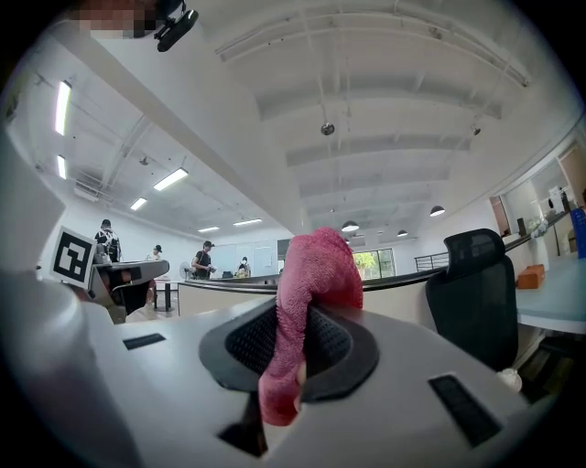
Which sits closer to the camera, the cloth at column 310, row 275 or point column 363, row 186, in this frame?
The closer one is the cloth at column 310, row 275.
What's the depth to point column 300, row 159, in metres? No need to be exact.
Roughly 3.04 metres.
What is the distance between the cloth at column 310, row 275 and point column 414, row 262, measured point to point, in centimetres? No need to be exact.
approx 716 centimetres
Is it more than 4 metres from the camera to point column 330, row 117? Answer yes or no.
No
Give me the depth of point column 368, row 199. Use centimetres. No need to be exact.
About 457 centimetres.
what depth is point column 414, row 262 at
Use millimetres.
It's roughly 4824 millimetres from the lens.
